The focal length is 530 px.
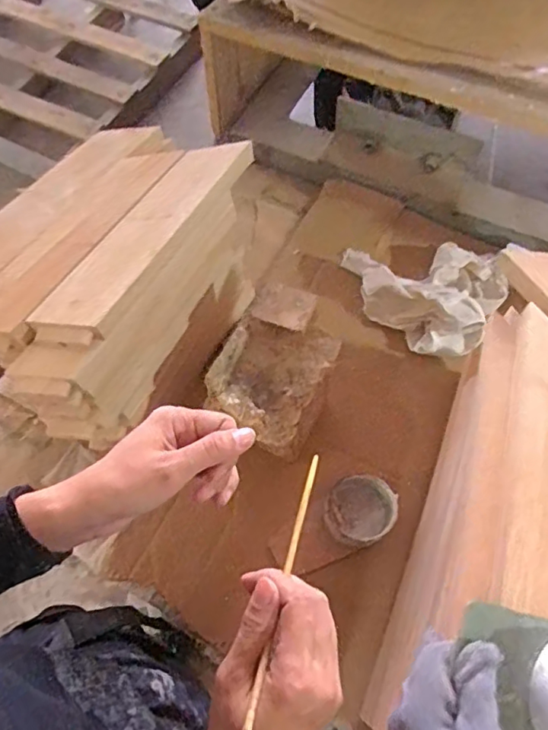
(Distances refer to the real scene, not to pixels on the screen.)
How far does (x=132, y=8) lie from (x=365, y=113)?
146.3cm

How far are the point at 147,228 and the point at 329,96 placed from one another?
47.2 centimetres

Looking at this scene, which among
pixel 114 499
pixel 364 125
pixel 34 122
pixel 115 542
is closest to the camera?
pixel 114 499

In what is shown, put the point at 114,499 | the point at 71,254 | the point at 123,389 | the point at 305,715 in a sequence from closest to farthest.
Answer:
1. the point at 305,715
2. the point at 114,499
3. the point at 71,254
4. the point at 123,389

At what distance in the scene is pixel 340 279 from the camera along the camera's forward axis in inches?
31.86

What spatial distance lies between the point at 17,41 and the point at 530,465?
212.6cm

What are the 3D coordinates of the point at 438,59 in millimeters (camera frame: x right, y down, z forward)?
(201, -373, 650)

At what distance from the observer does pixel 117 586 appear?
0.660 metres

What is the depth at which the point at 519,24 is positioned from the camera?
69.2 cm

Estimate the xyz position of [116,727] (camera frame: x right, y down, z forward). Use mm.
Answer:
(-93, 214, 315)

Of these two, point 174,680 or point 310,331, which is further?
point 310,331

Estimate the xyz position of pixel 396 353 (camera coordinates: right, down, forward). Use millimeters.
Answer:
(176, -16, 767)

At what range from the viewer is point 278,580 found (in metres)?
0.332

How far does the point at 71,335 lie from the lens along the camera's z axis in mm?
498

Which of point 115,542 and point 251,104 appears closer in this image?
point 115,542

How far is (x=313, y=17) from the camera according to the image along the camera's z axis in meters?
0.679

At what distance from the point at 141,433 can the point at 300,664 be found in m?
0.171

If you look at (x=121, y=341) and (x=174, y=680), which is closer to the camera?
(x=174, y=680)

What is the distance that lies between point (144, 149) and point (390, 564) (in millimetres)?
565

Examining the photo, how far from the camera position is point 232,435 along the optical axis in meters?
0.361

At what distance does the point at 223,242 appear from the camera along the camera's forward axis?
0.638m

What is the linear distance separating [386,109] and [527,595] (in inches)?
26.90

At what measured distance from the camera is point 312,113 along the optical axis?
34.91 inches
